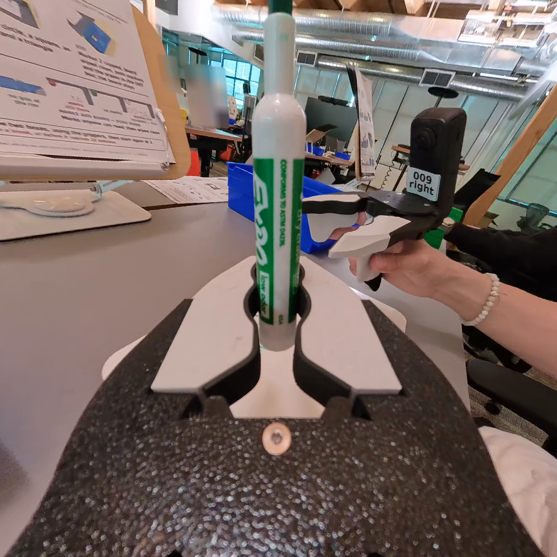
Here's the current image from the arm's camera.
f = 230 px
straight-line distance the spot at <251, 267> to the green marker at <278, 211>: 1.6 in
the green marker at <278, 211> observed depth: 3.1 in
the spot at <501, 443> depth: 11.5 in
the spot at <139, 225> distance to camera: 16.0 in
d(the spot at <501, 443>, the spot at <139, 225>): 24.0 in
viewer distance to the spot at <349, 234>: 8.0 in
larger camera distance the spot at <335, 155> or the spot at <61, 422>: the spot at <335, 155>
